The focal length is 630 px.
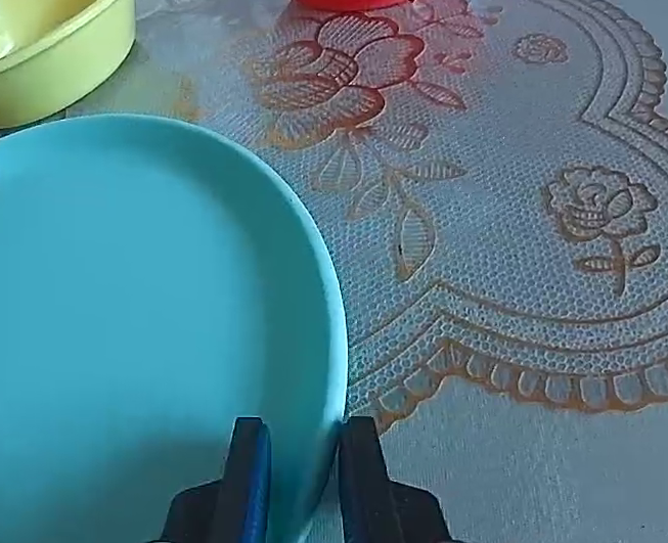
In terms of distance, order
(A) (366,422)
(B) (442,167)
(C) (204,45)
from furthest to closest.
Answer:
(C) (204,45) → (B) (442,167) → (A) (366,422)

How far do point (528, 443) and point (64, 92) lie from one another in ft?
0.681

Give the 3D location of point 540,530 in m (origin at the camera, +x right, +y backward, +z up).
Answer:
(0.042, -0.115, -0.052)

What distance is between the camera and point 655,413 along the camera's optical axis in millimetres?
125

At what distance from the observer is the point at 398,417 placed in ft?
0.445

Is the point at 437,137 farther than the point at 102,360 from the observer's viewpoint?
Yes

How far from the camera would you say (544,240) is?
0.159 metres

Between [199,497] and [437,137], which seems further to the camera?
[437,137]

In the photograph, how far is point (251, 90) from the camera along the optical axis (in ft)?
0.727

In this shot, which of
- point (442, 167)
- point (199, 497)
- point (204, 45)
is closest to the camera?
point (199, 497)

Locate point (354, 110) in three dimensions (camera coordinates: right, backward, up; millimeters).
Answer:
(7, -205, 53)

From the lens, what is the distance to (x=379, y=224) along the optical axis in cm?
17.1

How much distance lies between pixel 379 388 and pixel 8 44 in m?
0.256

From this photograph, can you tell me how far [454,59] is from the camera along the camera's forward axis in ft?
0.705

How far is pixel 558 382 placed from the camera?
13.4cm

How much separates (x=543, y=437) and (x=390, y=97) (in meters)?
0.125

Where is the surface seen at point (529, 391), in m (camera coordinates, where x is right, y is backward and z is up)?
(0.044, -0.134, -0.027)

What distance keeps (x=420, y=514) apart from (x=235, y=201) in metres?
0.112

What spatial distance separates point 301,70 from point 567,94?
0.316 ft

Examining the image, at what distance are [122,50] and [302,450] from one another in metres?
0.191

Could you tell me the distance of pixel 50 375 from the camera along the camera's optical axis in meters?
0.156

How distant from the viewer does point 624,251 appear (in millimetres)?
153
